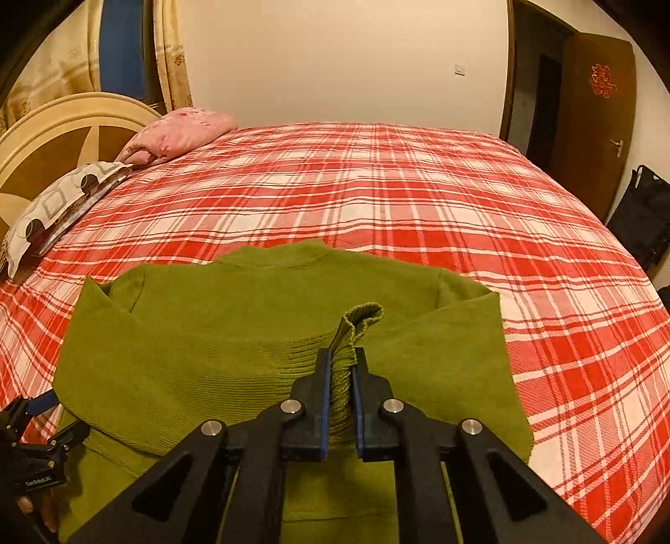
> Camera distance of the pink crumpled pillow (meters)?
0.738
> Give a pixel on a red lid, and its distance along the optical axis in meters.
Not visible
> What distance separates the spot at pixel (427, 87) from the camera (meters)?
1.339
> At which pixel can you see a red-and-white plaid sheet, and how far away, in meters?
(377, 188), 0.370 m
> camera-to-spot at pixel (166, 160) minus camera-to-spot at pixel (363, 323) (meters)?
0.560
